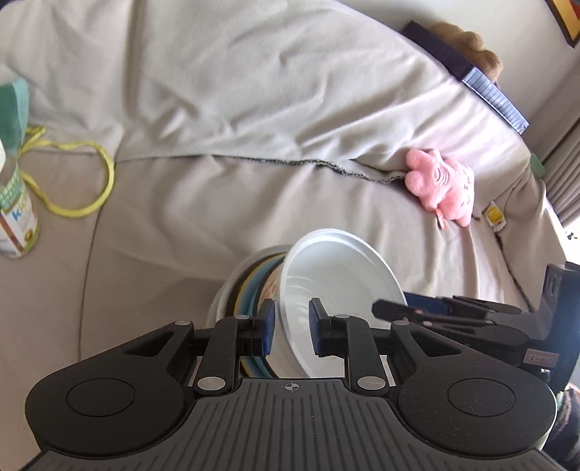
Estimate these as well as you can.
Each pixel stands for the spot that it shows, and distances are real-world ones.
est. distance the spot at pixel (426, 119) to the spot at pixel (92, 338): 65.5cm
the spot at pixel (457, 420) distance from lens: 4.2cm
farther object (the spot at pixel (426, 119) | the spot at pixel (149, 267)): the spot at pixel (426, 119)
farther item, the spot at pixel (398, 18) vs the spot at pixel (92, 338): the spot at pixel (398, 18)
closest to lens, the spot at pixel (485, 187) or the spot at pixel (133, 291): the spot at pixel (133, 291)
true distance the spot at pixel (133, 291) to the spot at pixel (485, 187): 92.4cm
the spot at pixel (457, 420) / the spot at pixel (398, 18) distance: 76.2cm
